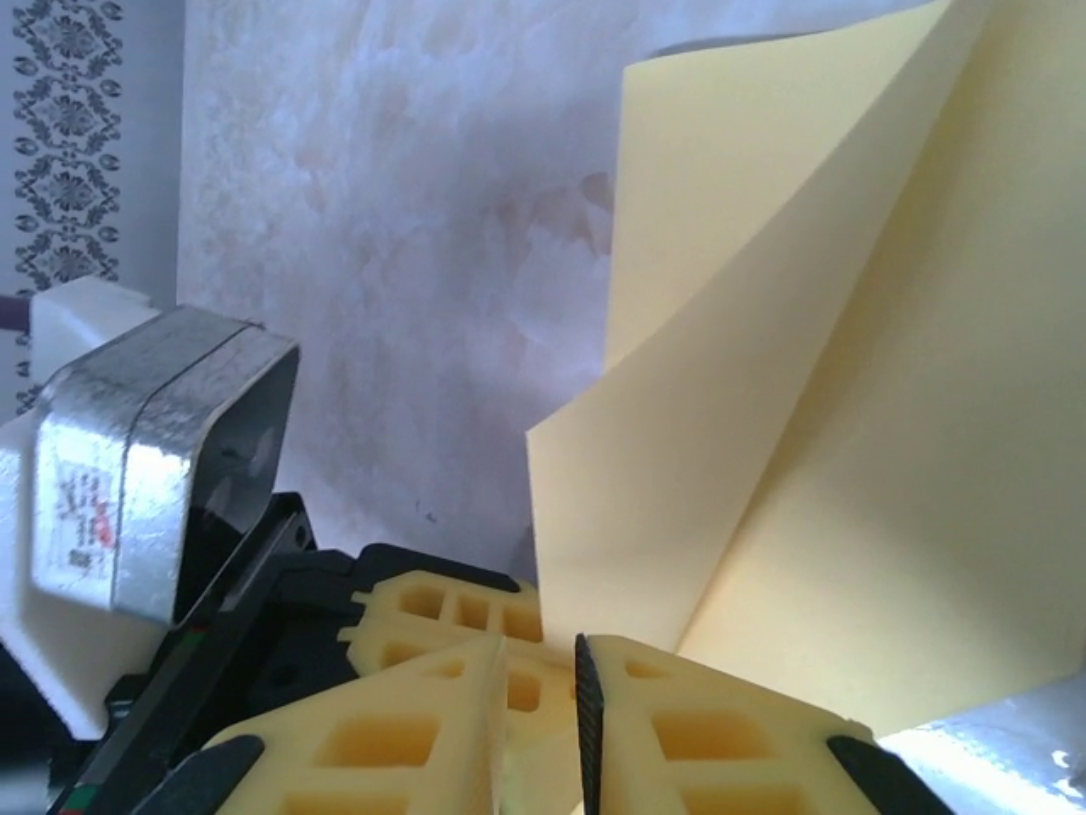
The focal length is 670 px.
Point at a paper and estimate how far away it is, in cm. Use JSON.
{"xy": [767, 160], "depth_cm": 12.7}
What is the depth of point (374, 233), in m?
0.259
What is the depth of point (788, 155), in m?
0.123
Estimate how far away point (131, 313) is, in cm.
12.3
